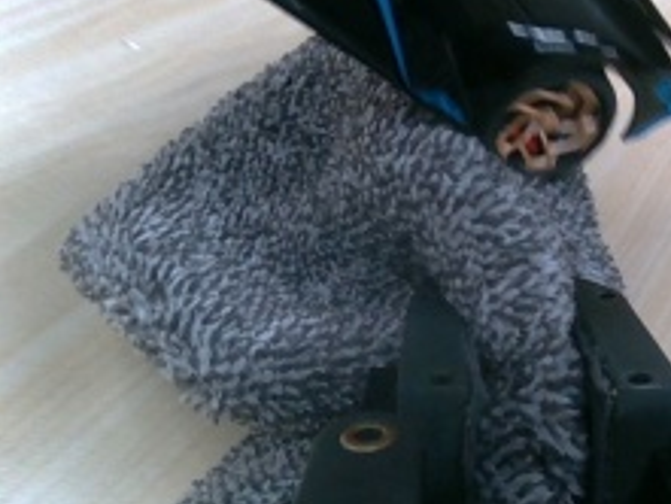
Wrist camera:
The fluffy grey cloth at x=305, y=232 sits one hundred millimetres from the camera.
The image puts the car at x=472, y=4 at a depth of eighty-eight millimetres.
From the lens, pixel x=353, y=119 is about one hundred three millimetres away.
